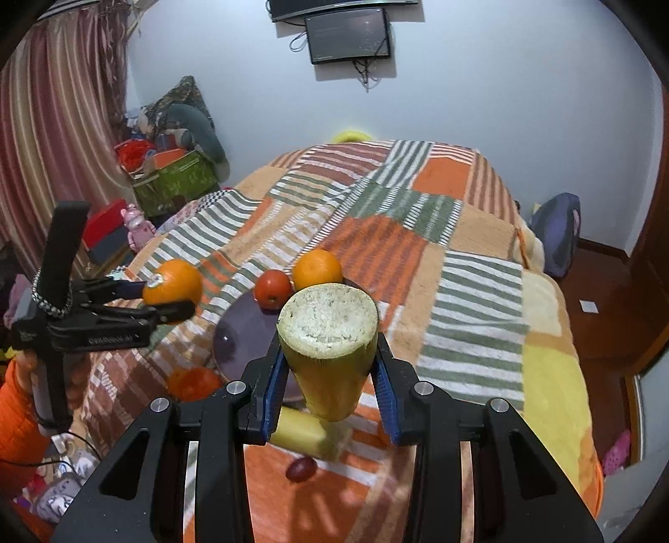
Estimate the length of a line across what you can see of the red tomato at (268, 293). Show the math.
Real span ≈ 5.1 cm
Edge pixels: (259, 306), (285, 274)
Span in pixels = √((285 − 259)² + (306 − 274)²) = 41 px
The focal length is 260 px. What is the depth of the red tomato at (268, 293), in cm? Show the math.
Distance = focal length × real span / span in pixels = 260 × 5.1 / 41 = 32.3 cm
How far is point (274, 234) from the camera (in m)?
0.468
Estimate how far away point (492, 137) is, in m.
0.965
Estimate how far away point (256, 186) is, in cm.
56.4
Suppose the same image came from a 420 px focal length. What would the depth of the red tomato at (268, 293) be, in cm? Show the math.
Distance = focal length × real span / span in pixels = 420 × 5.1 / 41 = 52.2 cm
